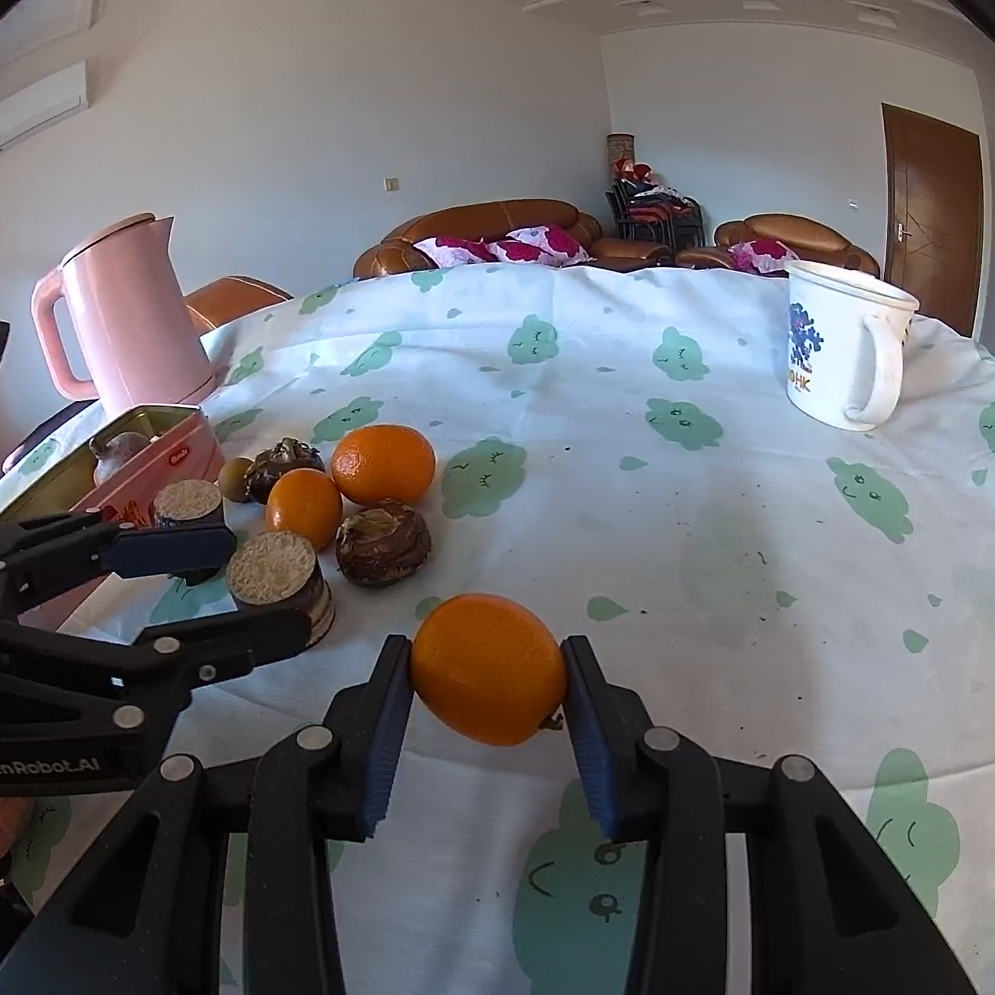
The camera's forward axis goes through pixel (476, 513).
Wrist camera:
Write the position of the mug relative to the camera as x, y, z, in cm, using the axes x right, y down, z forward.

(21.2, -11.8, 19.1)

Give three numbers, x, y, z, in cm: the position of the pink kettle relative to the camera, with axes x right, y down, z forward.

(-34.7, -17.7, 36.4)

